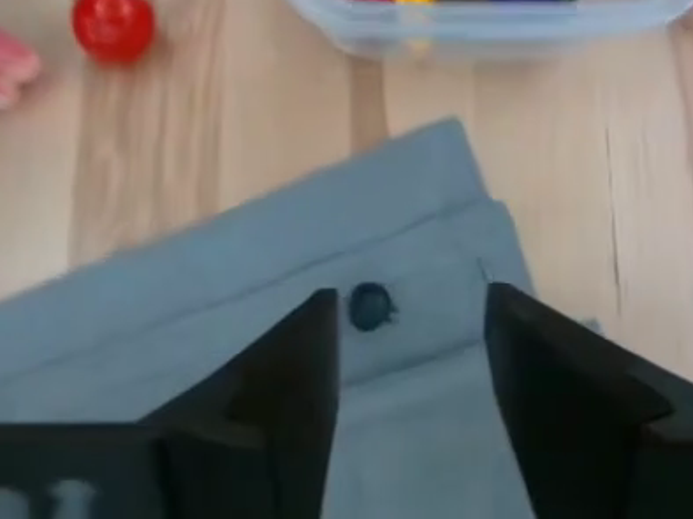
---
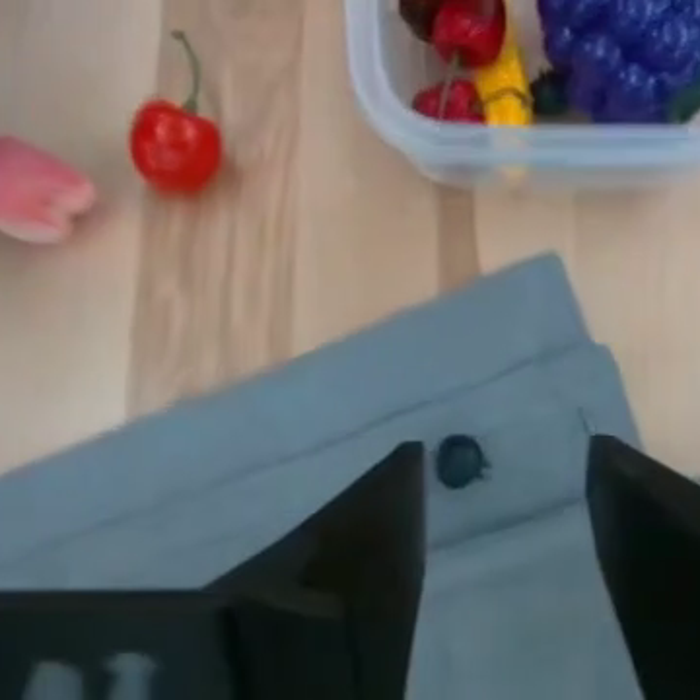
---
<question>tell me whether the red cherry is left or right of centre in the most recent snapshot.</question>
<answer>left</answer>
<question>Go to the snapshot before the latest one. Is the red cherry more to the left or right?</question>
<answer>left</answer>
